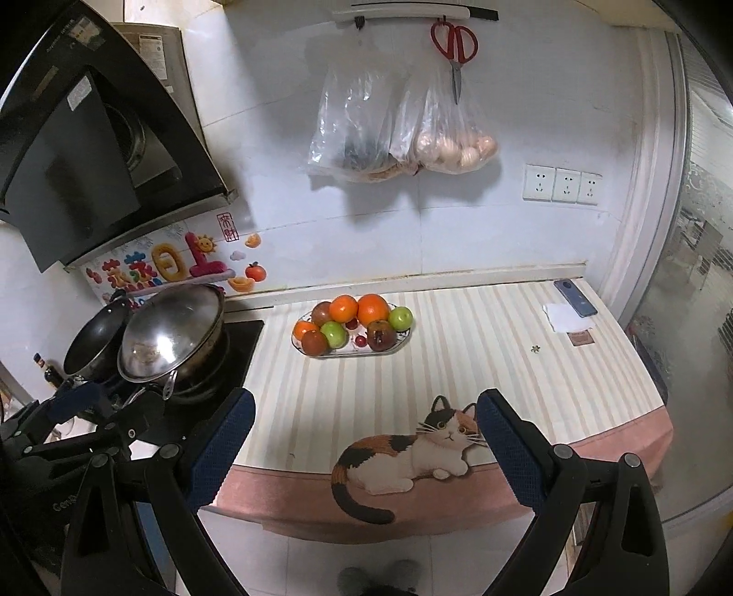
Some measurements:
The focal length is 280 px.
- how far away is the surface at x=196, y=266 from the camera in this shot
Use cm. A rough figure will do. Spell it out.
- Seventy-one centimetres
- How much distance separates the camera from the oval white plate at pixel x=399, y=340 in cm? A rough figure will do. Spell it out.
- Sixty-one centimetres
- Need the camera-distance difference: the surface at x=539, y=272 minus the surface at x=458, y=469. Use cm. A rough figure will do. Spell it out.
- Thirty centimetres
